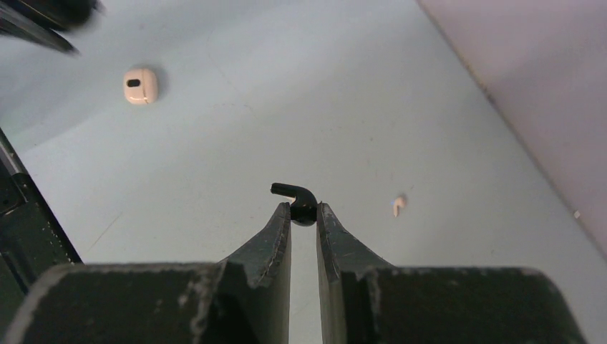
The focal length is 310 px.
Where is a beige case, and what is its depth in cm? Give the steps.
Position in the image: (139, 84)
Endpoints: (140, 69), (140, 104)
Size in the image = 104 - 69 = 35 px
Physical size ≈ 5.2 cm
Distance from the camera = focal length * physical size / size in the image = 310 * 5.2 / 35 = 46.1 cm
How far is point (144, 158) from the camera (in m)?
0.449
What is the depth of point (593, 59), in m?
0.434
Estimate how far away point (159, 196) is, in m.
0.443
